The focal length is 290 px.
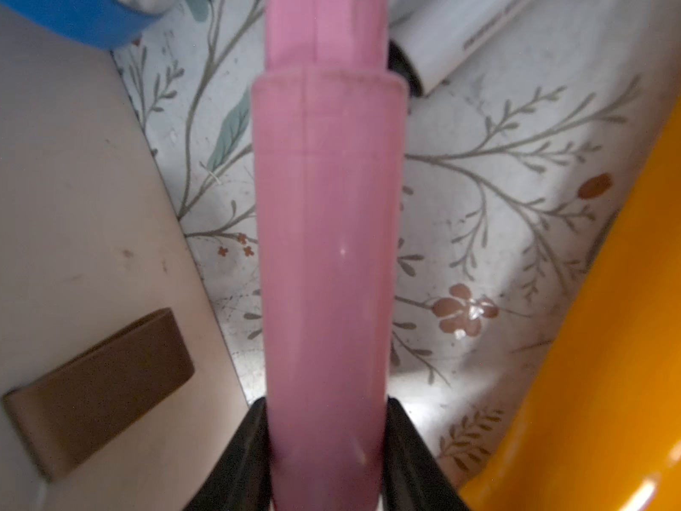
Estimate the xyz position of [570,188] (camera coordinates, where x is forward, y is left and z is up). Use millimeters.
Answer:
(85, -67, 18)

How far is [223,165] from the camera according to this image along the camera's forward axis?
0.331ft

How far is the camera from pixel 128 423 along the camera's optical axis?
0.242 ft

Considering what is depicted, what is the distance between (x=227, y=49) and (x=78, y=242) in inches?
2.78

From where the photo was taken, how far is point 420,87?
77mm

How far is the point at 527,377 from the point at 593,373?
3.2 cm

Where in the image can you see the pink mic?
(327, 265)

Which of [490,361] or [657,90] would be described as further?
[490,361]

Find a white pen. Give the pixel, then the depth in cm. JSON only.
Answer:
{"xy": [455, 31], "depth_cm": 7.1}

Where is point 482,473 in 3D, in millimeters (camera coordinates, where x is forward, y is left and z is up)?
(96, -46, -66)

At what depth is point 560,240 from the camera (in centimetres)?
8.9

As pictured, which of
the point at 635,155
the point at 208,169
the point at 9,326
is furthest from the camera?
the point at 208,169

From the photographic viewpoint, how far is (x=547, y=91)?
0.080 m

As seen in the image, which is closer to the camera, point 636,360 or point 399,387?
point 636,360

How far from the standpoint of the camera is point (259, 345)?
0.117 meters

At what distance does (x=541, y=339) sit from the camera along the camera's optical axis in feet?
0.319

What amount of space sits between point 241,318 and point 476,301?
88mm

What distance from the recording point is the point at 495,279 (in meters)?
0.095

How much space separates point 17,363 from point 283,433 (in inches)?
2.35
